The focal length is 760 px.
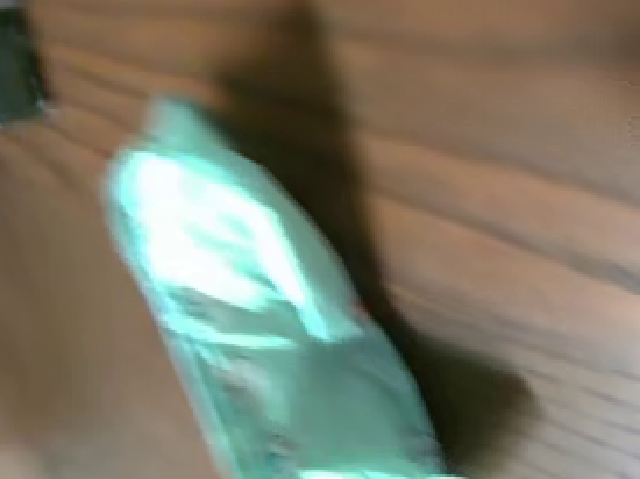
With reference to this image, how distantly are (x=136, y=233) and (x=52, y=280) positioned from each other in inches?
8.16

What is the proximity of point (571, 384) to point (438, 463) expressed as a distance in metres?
0.038

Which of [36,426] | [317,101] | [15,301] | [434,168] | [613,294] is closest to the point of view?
[613,294]

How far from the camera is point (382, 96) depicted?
150 millimetres

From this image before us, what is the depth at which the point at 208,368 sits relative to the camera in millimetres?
165

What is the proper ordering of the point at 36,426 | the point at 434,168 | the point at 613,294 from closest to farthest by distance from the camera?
the point at 613,294, the point at 434,168, the point at 36,426

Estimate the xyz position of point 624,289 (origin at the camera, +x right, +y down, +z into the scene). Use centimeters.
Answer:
(5.1, 0.8, 12.1)

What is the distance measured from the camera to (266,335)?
162 millimetres

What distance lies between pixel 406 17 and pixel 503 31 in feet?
0.073

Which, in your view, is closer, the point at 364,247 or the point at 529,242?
the point at 529,242

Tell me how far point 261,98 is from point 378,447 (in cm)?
8.5

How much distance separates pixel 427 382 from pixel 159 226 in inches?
2.68

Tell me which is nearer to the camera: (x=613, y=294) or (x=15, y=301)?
(x=613, y=294)

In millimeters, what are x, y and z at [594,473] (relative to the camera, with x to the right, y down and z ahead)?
(53, 45, 139)

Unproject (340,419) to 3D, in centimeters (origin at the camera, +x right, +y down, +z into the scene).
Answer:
(0.5, 3.8, 15.7)

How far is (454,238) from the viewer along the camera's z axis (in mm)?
148

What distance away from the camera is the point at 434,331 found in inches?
6.39

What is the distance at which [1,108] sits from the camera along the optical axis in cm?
27.0

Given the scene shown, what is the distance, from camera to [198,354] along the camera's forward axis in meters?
0.166

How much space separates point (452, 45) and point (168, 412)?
8.58 inches

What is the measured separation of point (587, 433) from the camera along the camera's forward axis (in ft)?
0.451

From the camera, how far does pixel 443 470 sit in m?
0.160

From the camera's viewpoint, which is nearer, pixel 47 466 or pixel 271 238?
pixel 271 238
